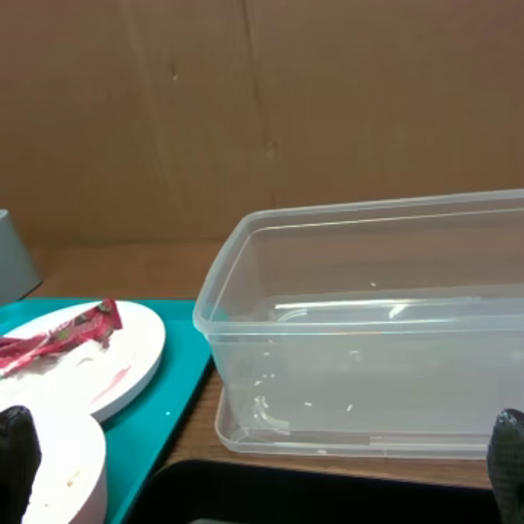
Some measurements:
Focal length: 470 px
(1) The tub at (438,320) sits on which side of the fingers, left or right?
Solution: Right.
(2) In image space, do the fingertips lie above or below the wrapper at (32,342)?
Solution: In the photo, the fingertips are below the wrapper at (32,342).
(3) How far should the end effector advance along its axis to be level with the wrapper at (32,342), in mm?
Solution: Close to 251 millimeters.
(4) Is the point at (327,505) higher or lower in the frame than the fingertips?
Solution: In the frame, the point at (327,505) appears lower than the fingertips.
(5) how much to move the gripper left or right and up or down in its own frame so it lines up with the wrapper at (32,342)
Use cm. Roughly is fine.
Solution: You'd move 19 centimeters to the left and 15 centimeters down.
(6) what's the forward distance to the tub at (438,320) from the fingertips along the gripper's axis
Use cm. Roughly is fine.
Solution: Close to 14 centimeters.
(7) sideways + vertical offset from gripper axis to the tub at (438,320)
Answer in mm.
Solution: To line the gripper up with the tub at (438,320) in its own frame, it should move 93 millimeters to the right and 61 millimeters down.
